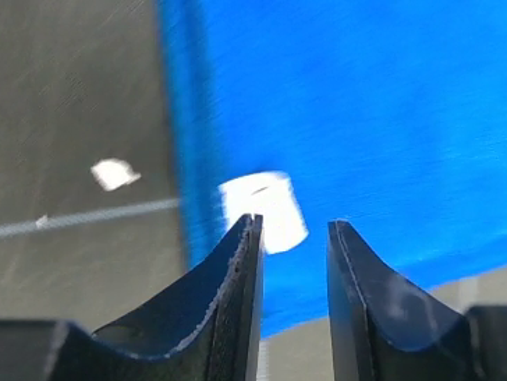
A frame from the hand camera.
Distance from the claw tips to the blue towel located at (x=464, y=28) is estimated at 101 mm.
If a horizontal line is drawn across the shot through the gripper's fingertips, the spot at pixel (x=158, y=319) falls below it.
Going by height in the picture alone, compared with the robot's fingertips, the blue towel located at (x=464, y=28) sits higher.
